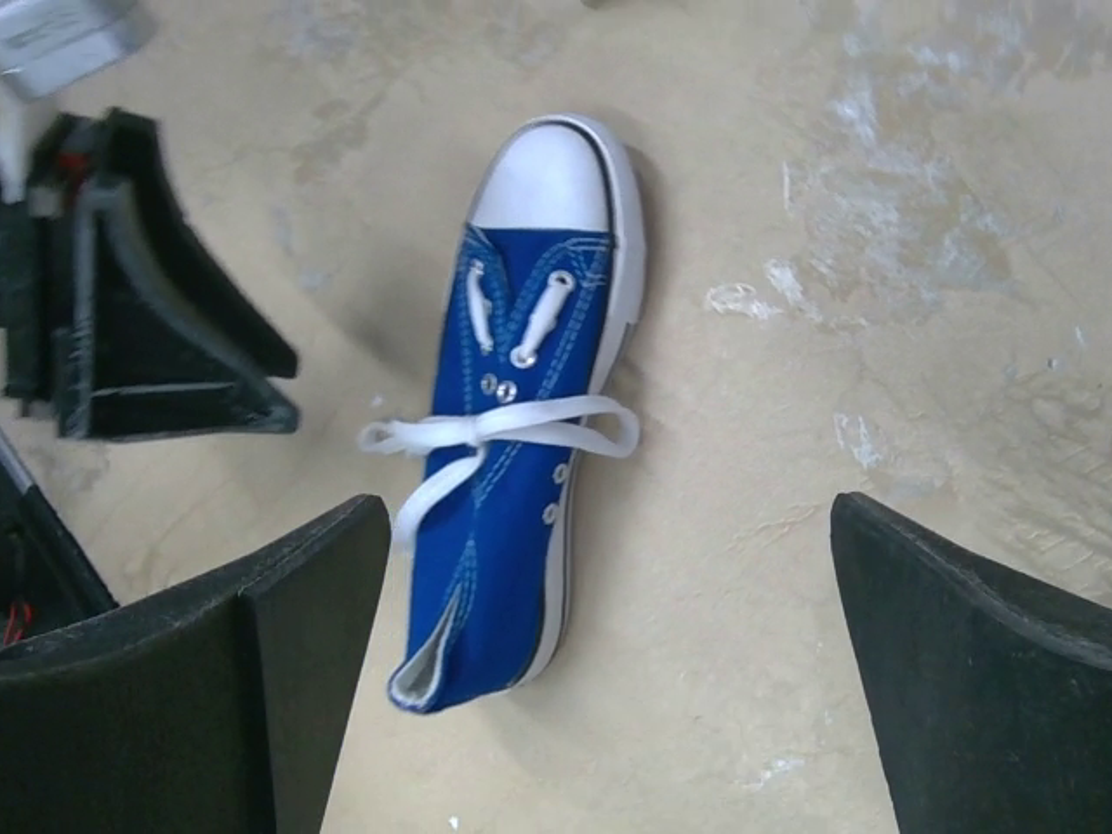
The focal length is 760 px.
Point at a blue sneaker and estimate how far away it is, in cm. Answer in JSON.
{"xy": [548, 277], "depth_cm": 30.5}
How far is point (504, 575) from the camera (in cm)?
29.7
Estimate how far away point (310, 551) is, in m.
0.111
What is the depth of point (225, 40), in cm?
46.4
